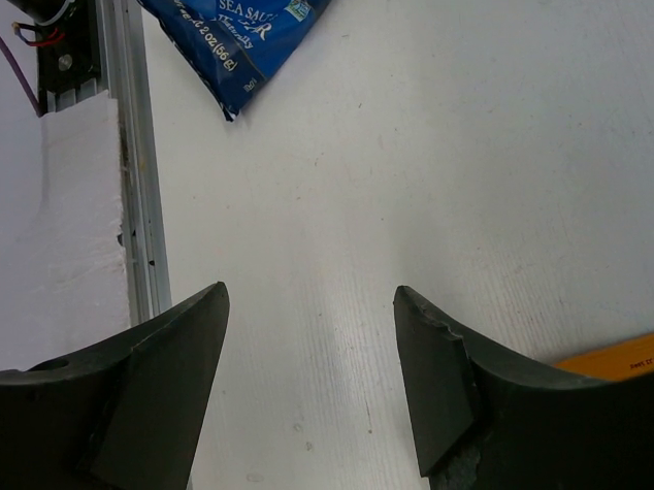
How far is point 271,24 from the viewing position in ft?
1.072

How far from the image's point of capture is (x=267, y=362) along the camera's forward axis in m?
0.316

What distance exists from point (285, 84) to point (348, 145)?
0.087 m

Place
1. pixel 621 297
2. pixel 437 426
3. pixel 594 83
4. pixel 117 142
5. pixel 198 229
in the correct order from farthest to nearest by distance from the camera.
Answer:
pixel 117 142
pixel 198 229
pixel 594 83
pixel 621 297
pixel 437 426

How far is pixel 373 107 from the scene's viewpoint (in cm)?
32.4

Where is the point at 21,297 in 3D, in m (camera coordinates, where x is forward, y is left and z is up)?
(0.417, 0.320, -0.055)

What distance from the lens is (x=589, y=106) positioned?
0.273 meters

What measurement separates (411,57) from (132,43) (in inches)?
11.91

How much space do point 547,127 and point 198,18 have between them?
292 millimetres

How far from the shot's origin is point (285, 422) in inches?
11.94

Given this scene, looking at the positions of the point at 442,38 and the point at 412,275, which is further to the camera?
the point at 442,38

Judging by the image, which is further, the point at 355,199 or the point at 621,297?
the point at 355,199

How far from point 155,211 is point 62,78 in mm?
211

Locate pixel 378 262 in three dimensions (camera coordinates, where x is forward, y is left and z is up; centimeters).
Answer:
(30.2, -3.8, -1.3)

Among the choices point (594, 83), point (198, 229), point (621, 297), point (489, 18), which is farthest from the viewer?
point (198, 229)

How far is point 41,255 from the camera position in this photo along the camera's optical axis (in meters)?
0.417

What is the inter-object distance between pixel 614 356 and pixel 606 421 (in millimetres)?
242

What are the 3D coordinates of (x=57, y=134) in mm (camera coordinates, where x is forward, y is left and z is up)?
(442, 297, 121)

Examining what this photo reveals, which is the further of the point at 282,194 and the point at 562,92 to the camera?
the point at 282,194

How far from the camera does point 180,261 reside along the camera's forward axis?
14.12 inches

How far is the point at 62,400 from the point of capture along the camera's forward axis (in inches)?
2.23

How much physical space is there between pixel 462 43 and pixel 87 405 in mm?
336

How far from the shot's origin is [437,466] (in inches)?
3.62
